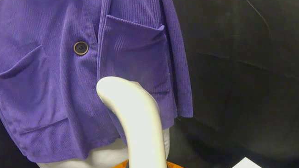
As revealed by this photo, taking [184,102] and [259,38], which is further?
[259,38]

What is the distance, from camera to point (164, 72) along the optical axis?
0.221 metres

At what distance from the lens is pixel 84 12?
0.166m

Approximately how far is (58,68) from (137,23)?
12.7 centimetres

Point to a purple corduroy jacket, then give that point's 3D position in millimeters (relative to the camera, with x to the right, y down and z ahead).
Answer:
(70, 47), at (-99, -57, 169)

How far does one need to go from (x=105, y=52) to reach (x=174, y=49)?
0.098 metres

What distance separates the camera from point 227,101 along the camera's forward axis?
0.579 metres

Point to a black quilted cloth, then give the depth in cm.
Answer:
(263,42), 39.2 cm

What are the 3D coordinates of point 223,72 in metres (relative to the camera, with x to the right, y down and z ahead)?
(0.311, -0.061, 0.581)

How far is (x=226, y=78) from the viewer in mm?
571

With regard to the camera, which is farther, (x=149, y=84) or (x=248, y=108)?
(x=248, y=108)

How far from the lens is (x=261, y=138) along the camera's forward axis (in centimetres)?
43.1

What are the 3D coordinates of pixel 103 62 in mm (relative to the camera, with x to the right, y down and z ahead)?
(-55, -30, 174)

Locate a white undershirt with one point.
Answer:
[89, 164]

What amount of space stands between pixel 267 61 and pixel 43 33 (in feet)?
1.974

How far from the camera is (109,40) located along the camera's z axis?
173 millimetres

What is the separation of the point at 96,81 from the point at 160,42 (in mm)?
106

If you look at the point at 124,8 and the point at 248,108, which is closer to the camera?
the point at 124,8

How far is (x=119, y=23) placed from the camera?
0.559 ft

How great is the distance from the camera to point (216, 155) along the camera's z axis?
24.18 inches

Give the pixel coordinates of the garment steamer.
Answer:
(139, 143)
